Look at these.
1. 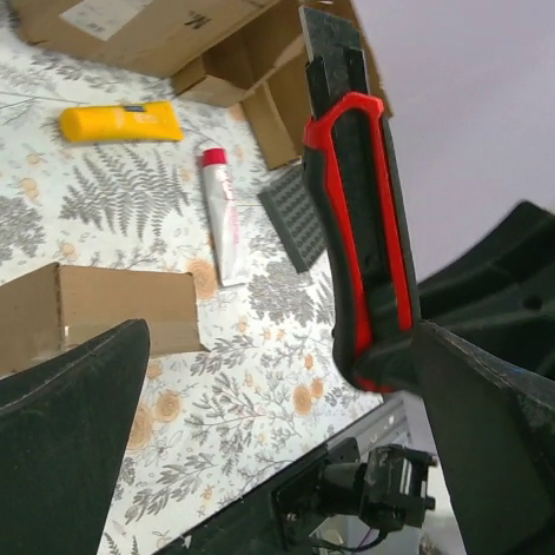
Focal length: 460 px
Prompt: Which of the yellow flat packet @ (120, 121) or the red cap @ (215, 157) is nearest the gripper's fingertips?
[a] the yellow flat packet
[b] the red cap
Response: a

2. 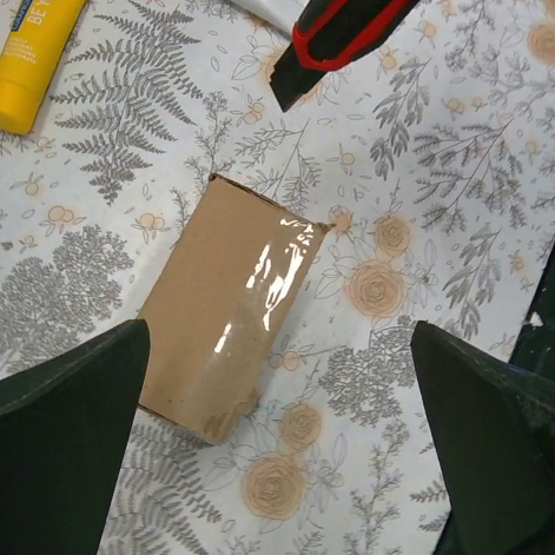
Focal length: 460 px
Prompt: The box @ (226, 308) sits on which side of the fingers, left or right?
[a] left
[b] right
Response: a

